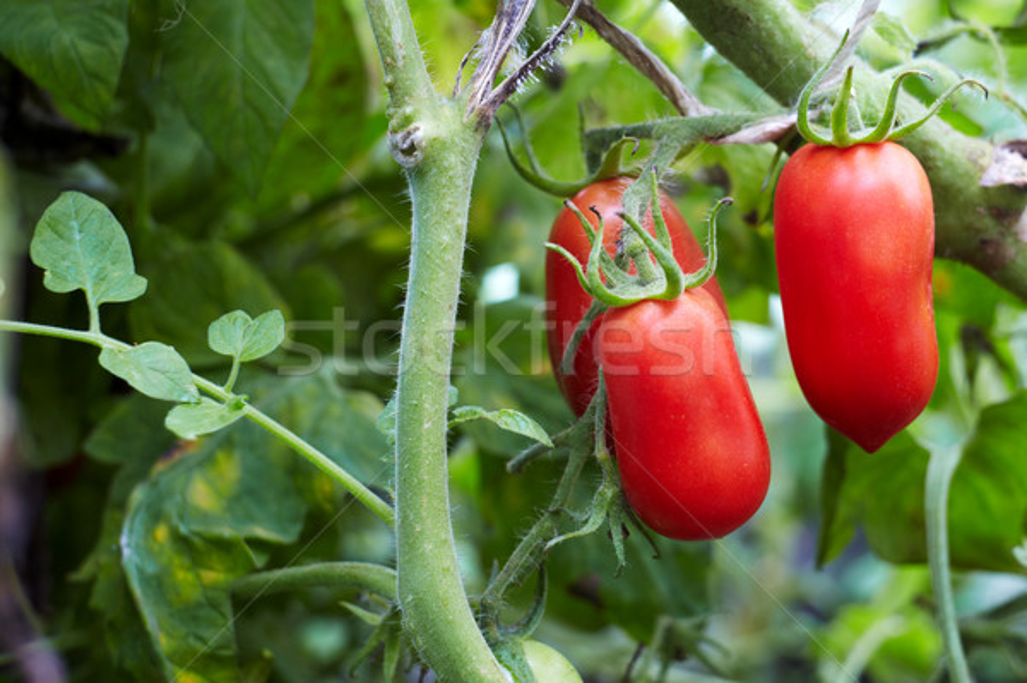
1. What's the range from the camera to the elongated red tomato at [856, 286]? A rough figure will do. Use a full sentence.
The estimated depth of the elongated red tomato at [856, 286] from the camera is 343 mm.
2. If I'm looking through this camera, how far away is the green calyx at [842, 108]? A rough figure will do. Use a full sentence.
The green calyx at [842, 108] has a depth from the camera of 346 mm.
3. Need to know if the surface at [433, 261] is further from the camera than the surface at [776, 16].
No
